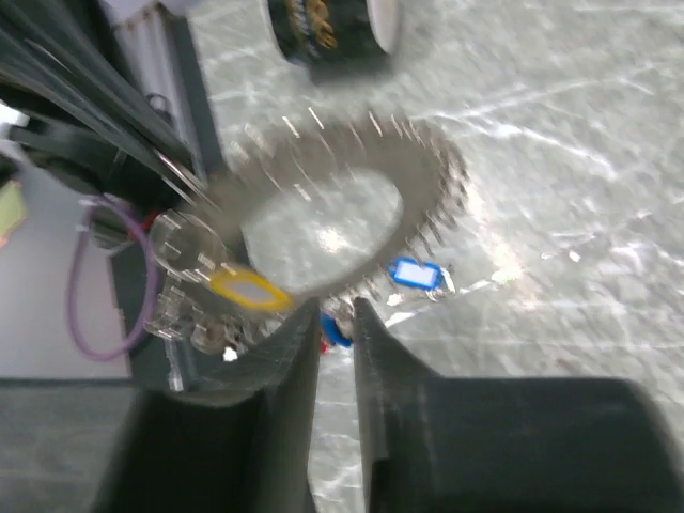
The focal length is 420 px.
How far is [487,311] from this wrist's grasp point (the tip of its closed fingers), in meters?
0.21

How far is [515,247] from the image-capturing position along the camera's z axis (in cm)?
32.8

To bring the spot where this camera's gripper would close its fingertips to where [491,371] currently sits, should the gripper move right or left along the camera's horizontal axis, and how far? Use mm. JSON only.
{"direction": "right", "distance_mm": 109}

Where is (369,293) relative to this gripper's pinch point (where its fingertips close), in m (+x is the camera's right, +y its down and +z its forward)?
(0.022, 0.015, 0.208)

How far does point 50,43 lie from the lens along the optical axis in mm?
106

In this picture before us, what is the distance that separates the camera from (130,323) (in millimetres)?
431

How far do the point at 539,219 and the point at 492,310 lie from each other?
0.265ft

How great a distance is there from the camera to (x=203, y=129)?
0.49 m

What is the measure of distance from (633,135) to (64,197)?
24.33 inches

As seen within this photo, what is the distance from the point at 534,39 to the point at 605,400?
16.74 inches

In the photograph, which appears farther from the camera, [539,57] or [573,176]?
[539,57]

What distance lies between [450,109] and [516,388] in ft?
1.26

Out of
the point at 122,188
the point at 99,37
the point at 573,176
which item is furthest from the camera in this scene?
the point at 122,188

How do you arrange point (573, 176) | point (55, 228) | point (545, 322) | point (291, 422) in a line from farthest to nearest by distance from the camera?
point (55, 228) > point (573, 176) > point (545, 322) > point (291, 422)

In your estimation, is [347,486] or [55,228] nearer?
[347,486]

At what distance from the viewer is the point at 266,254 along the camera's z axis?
405 millimetres

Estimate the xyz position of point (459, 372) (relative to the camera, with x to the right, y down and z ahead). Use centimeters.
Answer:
(8.2, 8.9, 31.6)

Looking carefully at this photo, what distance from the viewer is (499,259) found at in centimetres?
33.0

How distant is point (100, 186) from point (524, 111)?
387mm

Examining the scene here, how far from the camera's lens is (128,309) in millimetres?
437

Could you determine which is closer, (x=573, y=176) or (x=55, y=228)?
(x=573, y=176)

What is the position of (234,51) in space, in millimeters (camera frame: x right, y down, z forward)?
(-140, -246, 507)

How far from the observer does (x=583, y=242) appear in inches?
12.30

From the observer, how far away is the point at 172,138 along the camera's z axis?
125mm

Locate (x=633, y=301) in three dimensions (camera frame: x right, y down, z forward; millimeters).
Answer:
(198, 33, 290)

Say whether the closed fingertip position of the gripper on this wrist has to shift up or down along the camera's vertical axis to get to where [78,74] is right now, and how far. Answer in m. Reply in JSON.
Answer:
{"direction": "up", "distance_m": 0.066}

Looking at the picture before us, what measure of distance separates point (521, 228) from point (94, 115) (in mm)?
299
